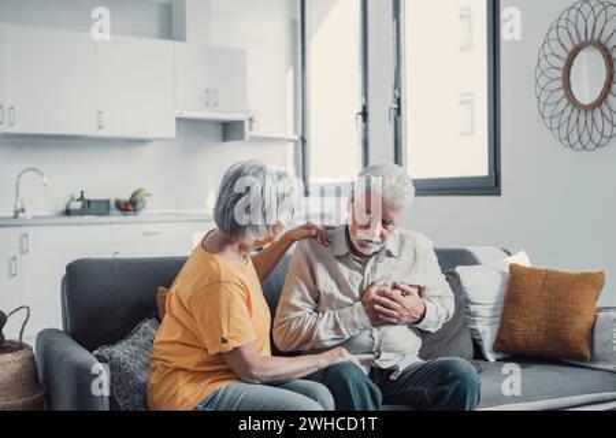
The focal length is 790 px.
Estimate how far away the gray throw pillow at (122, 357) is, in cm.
231.8
